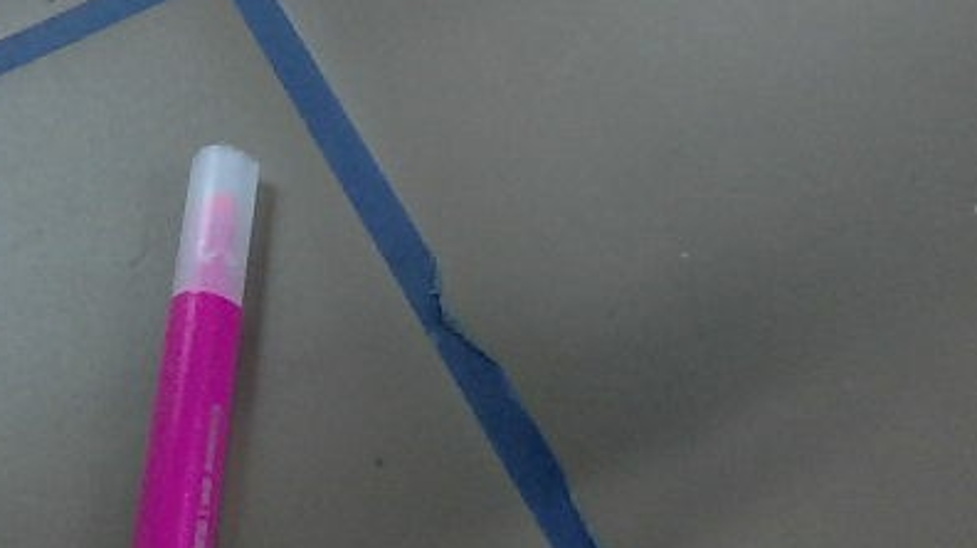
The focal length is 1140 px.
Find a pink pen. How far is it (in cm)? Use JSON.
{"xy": [178, 504], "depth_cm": 22.2}
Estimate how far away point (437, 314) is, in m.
0.248
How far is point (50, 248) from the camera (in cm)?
26.2
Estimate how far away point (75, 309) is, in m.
0.255
